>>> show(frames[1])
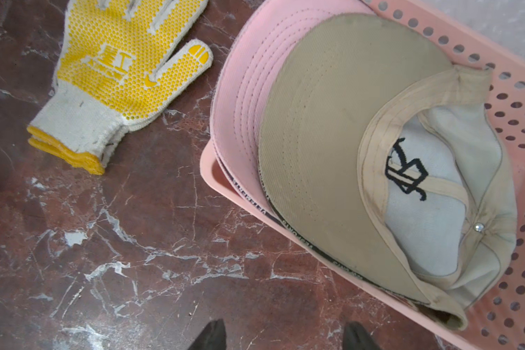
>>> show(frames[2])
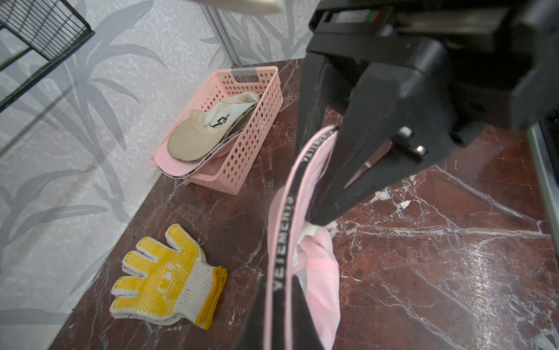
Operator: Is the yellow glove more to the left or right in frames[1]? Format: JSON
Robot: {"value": "left"}
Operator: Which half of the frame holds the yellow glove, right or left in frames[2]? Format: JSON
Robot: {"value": "left"}
